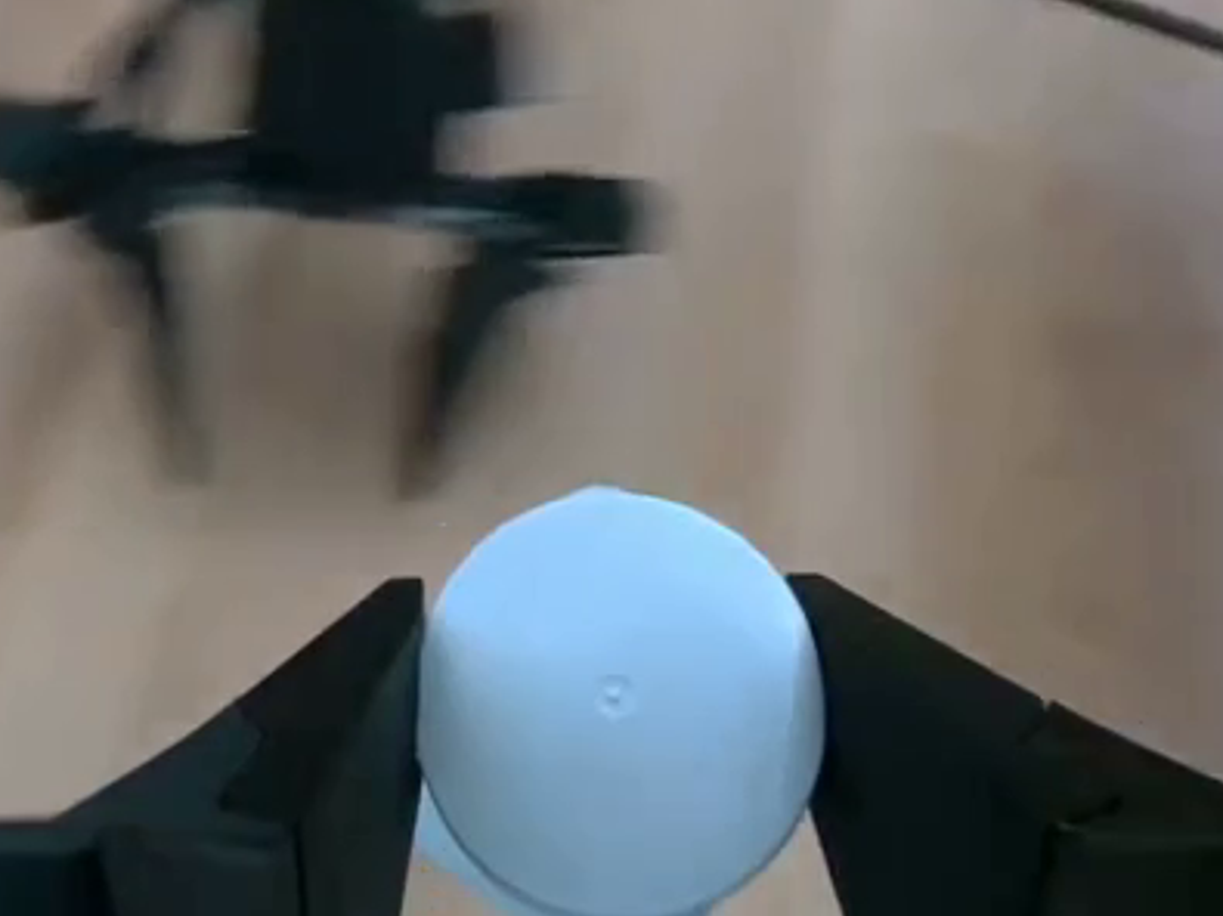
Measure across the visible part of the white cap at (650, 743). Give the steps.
Actual size ~ 3.7 cm
Edges: (441, 596), (785, 839)
Size in pixels = sqrt((785 - 441)**2 + (839 - 596)**2) = 421 px
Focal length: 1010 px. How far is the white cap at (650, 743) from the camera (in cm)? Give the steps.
Distance from the camera = focal length * actual size / size in pixels = 1010 * 3.7 / 421 = 8.9 cm
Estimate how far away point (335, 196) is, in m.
0.261
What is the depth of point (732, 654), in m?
0.090
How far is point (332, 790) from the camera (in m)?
0.067
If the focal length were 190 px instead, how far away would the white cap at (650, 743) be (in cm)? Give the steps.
Distance from the camera = focal length * actual size / size in pixels = 190 * 3.7 / 421 = 1.7 cm
